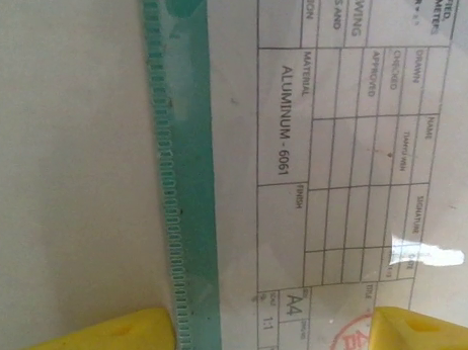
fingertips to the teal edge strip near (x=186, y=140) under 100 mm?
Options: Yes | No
Yes

